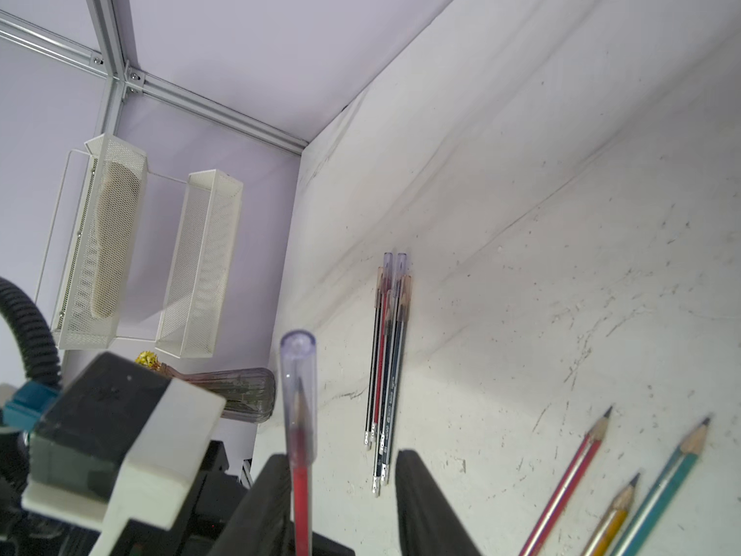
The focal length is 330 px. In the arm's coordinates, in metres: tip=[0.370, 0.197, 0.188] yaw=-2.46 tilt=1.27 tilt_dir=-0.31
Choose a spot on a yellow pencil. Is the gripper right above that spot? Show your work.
Yellow pencil: at (609, 526)
Where the gripper would land: (627, 469)
Error right in the image ≈ -0.016 m
Error up in the image ≈ -0.024 m
Image right, in the arm's axes = (cos(yaw), sin(yaw)) = (cos(-2.46), sin(-2.46)) = (-0.777, -0.630)
Image up, in the arm's axes = (-sin(yaw), cos(yaw)) = (0.630, -0.777)
Move = error right · image right + error up · image up = -0.016 · (-0.777, -0.630) + (-0.024) · (0.630, -0.777) = (-0.003, 0.029) m
New position = tip + move = (0.370, 0.197) + (-0.003, 0.029) = (0.367, 0.226) m
Length of the move = √((-0.003)² + 0.029²) = 0.029 m
Lined up (within 0.02 m)? 0.029 ≥ 0.02, so no
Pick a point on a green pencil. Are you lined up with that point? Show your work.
Green pencil: at (681, 463)
Where the gripper would land: (627, 469)
Error right in the image ≈ 0.023 m
Error up in the image ≈ 0.003 m
Image right, in the arm's axes = (cos(yaw), sin(yaw)) = (cos(-2.46), sin(-2.46)) = (-0.777, -0.630)
Image up, in the arm's axes = (-sin(yaw), cos(yaw)) = (0.630, -0.777)
Move = error right · image right + error up · image up = 0.023 · (-0.777, -0.630) + 0.003 · (0.630, -0.777) = (-0.016, -0.017) m
New position = tip + move = (0.370, 0.197) + (-0.016, -0.017) = (0.354, 0.180) m
Length of the move = √((-0.016)² + (-0.017)²) = 0.023 m
Lined up (within 0.02 m)? 0.023 ≥ 0.02, so no
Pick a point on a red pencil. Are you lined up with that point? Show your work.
Red pencil: at (593, 438)
Where the gripper would land: (627, 469)
Error right in the image ≈ -0.010 m
Error up in the image ≈ 0.015 m
Image right, in the arm's axes = (cos(yaw), sin(yaw)) = (cos(-2.46), sin(-2.46)) = (-0.777, -0.630)
Image up, in the arm's axes = (-sin(yaw), cos(yaw)) = (0.630, -0.777)
Move = error right · image right + error up · image up = -0.010 · (-0.777, -0.630) + 0.015 · (0.630, -0.777) = (0.017, -0.005) m
New position = tip + move = (0.370, 0.197) + (0.017, -0.005) = (0.387, 0.192) m
Length of the move = √(0.017² + (-0.005)²) = 0.018 m
Lined up (within 0.02 m)? 0.018 < 0.02, so yes
